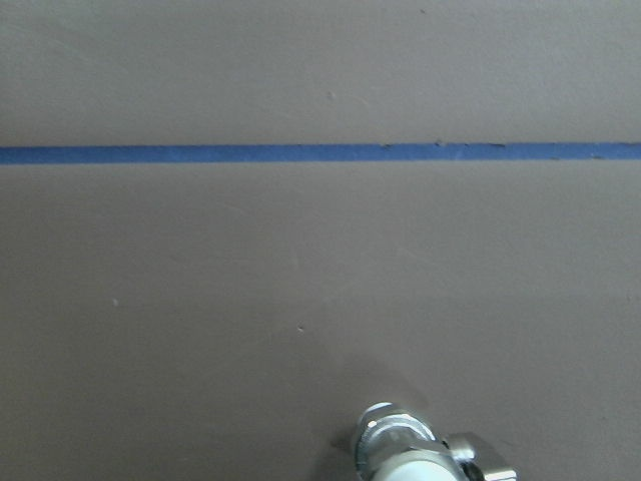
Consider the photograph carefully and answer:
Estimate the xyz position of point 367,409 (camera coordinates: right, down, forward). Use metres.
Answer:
(0.025, 0.089, 0.251)

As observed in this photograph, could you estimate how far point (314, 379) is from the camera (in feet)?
0.83

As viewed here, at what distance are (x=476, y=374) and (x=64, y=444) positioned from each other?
0.22 metres

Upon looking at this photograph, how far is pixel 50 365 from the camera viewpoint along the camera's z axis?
250 mm

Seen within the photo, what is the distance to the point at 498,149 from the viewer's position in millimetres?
262

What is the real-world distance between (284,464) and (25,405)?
143mm

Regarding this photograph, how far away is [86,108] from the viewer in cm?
25.9

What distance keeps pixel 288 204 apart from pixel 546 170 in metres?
0.15

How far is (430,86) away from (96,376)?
0.796 ft

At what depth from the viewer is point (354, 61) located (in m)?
0.26

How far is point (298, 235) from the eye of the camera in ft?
0.84

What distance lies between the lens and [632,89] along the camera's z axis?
0.27 meters

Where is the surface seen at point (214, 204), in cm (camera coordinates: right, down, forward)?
(-5.9, -2.1, 25.7)

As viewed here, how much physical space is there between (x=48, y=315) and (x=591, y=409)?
11.80 inches

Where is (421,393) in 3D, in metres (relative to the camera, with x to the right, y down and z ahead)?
(0.054, 0.081, 0.252)

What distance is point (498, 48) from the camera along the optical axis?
26.5 cm

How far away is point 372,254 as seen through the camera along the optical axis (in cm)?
25.7
